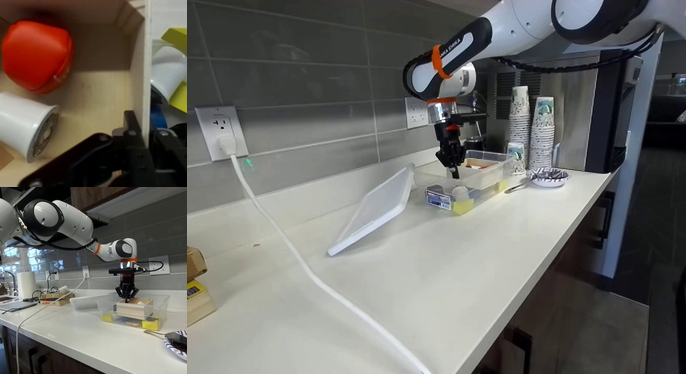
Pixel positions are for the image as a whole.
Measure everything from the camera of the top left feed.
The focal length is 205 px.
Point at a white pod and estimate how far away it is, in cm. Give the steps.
Position in the image: (11, 121)
Edges: (4, 142), (35, 101)
Apparent span = √((35 − 4)² + (142 − 101)²) = 51 px
Actual span ≈ 3.8 cm
Depth = focal length × actual span ÷ apparent span = 205 × 3.8 ÷ 51 = 15.3 cm
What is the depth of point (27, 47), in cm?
14.4
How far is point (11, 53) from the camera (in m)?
0.145
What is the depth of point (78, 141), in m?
0.196
